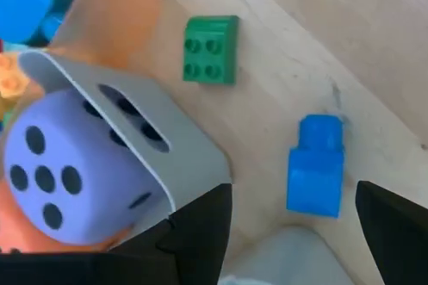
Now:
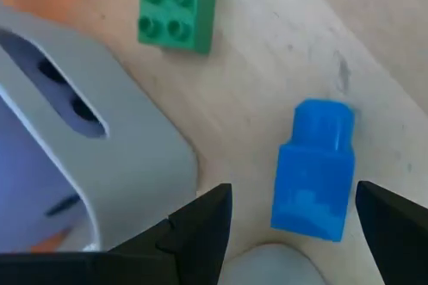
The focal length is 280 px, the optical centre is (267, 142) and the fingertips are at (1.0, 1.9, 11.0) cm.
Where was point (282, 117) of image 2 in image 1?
[290, 127]
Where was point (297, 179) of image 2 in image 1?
[304, 173]
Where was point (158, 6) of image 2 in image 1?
[197, 55]
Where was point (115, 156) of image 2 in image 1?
[178, 163]
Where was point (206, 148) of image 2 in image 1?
[235, 153]
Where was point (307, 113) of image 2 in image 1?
[308, 125]
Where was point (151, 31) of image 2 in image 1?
[193, 73]
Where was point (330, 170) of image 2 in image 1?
[326, 165]
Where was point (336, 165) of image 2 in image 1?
[330, 161]
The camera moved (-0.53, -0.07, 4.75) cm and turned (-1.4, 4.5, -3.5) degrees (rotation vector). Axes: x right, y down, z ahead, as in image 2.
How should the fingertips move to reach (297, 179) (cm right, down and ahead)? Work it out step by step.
Match in image 1: (304, 173)
Lens distortion: small
Corrected for the turn = (304, 173) rotated by (1.4, -4.5, 3.5) degrees = (280, 167)
Parallax in x = 280 − 297 = -17 px
Pixels from centre = 280 − 267 = 13 px
Depth = (focal length × move right − pixels from centre × move ahead) ÷ parallax = (280 × (-0.53) − 13 × 4.75) ÷ (-17) = (-148.4 − 61.75) ÷ (-17) = -210.15 ÷ (-17) = 12.4 cm
Right of the camera = (x − centre x) × depth ÷ focal length = (297 − 267) × 12.4 ÷ 280 = 1.3 cm
Down from the camera = (y − centre y) × depth ÷ focal length = (179 − 142) × 12.4 ÷ 280 = 1.6 cm
Offset = (right, down, depth) − fingertips = (1.3, 1.6, 12.4) − (1.0, 1.9, 11.0) = (0.3, -0.3, 1.4) cm
Would closing now pinch that exact spot? maybe
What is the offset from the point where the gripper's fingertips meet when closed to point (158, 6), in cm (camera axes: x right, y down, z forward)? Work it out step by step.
Match in image 1: (197, 55)
Lens distortion: small
Corrected for the turn = (197, 55) rotated by (1.4, -4.5, 3.5) degrees = (178, 40)
Parallax in y = 40 − 6 = 34 px
Pixels from centre = 40 − 142 = -102 px
Depth = (focal length × move down − pixels from centre × move ahead) ÷ parallax = (280 × (-0.07) − (-102) × 4.75) ÷ 34 = (-19.6 − (-484.5)) ÷ 34 = 464.9 ÷ 34 = 13.7 cm
Right of the camera = (x − centre x) × depth ÷ focal length = (158 − 267) × 13.7 ÷ 280 = -5.3 cm
Down from the camera = (y − centre y) × depth ÷ focal length = (6 − 142) × 13.7 ÷ 280 = -6.7 cm
Offset = (right, down, depth) − fingertips = (-5.3, -6.7, 13.7) − (1.0, 1.9, 11.0) = (-6.3, -8.6, 2.7) cm
Would closing now pinch that exact spot? no
